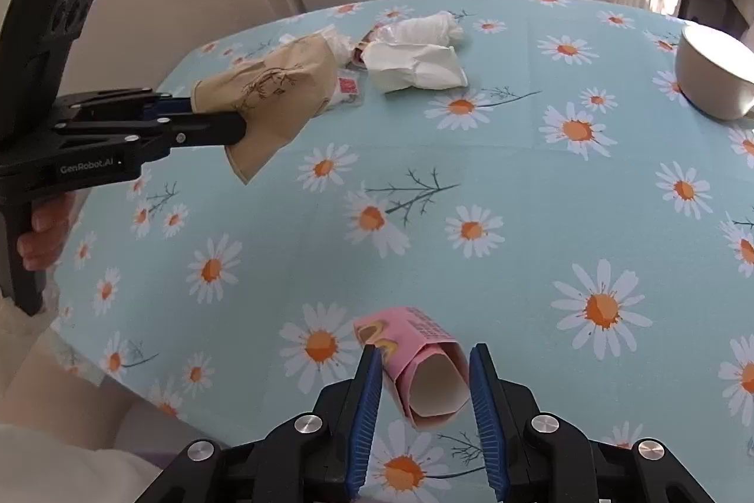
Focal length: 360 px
Prompt: Next: overall length of the small pink carton. Report lengths in cm.
Response: about 5.0 centimetres

Prompt: Tell me the width of the small pink carton in the real world. Report lengths in cm.
Response: about 2.7 centimetres

Prompt: Please report the distance between the lens and the white tissue near <396, 66>. Report lengths in cm.
Response: about 29.1 centimetres

